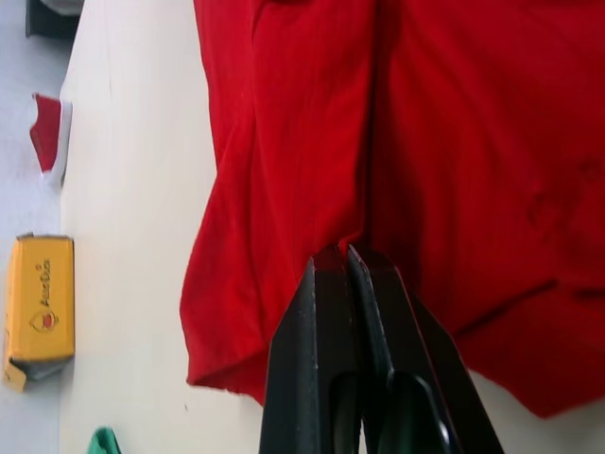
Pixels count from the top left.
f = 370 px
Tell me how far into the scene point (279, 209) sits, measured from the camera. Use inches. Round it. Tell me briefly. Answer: 4 inches or so.
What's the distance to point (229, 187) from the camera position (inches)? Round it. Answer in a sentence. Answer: The camera is 6 inches from point (229, 187).
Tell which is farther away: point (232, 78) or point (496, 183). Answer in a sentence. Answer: Point (232, 78) is the farther one.
